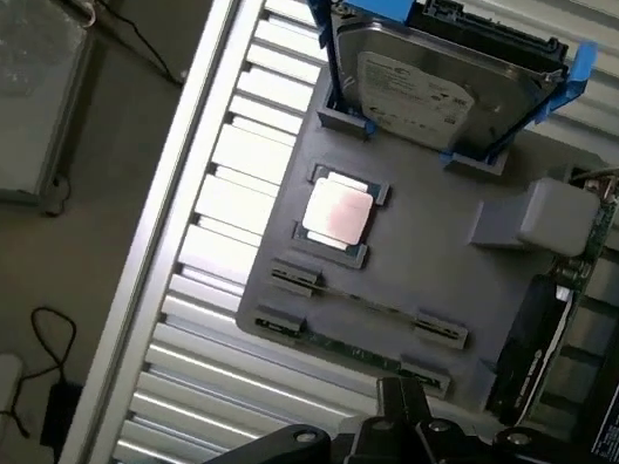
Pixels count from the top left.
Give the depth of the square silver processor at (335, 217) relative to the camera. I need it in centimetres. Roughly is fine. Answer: 32 cm
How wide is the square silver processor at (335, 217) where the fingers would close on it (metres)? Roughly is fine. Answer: 0.04 m
